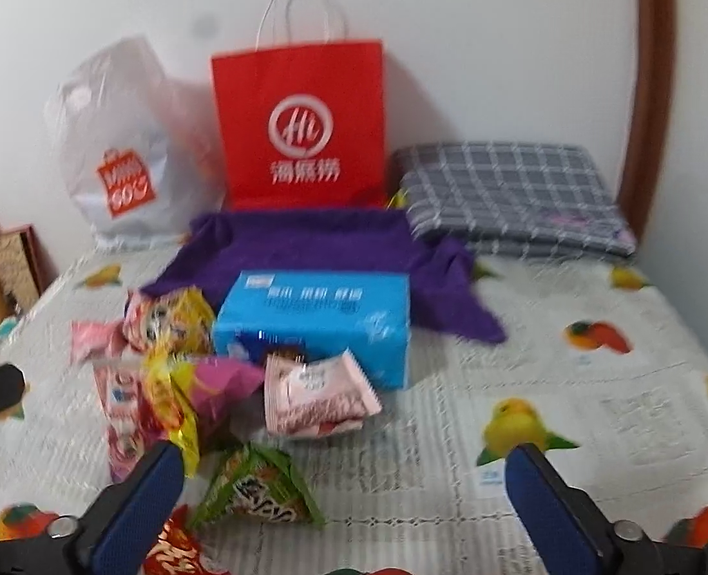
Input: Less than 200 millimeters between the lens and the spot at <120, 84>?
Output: No.
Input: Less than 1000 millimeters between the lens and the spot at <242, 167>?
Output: Yes.
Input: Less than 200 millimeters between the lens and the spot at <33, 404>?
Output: No.
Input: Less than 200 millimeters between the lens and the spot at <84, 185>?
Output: No.
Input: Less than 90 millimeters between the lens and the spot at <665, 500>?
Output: No.
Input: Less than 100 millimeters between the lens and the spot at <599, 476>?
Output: No.
